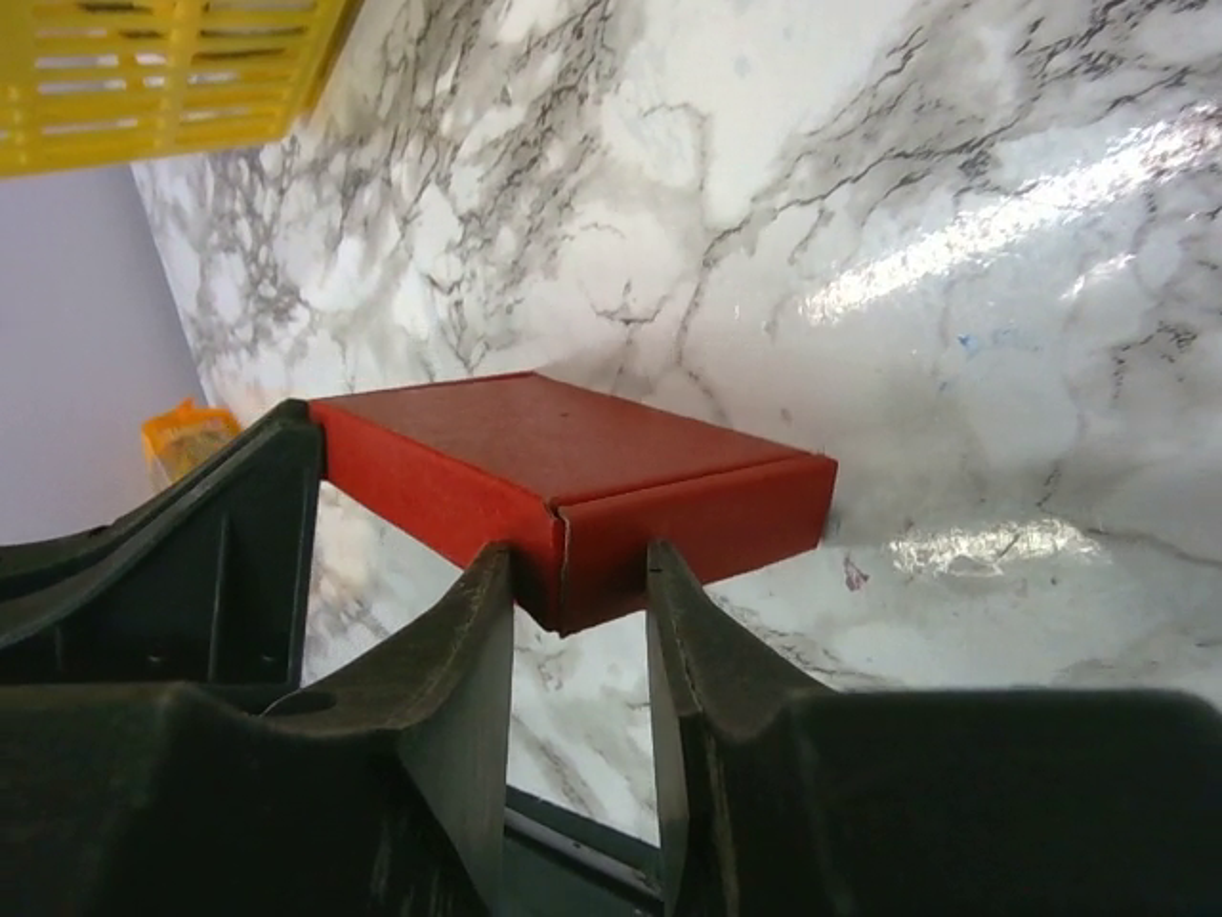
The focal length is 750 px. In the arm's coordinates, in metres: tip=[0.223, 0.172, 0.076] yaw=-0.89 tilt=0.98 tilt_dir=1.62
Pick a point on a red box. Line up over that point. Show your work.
Red box: pixel (575, 476)
Going straight down, the gripper lands at: (798, 477)
Gap right in the image ≈ -0.005 m
Gap up in the image ≈ 0.017 m
Image right, in the arm's axes = (cos(yaw), sin(yaw)) = (cos(-0.89), sin(-0.89)) = (0.629, -0.777)
Image up, in the arm's axes = (-sin(yaw), cos(yaw)) = (0.777, 0.629)
Move = gap right × image right + gap up × image up = -0.005 × (0.629, -0.777) + 0.017 × (0.777, 0.629) = (0.010, 0.015) m
Goal = tip + move = (0.223, 0.172) + (0.010, 0.015) = (0.233, 0.187) m
Distance to move = √(0.010² + 0.015²) = 0.018 m
Already lined up (within 0.02 m)? 0.018 < 0.02, so yes
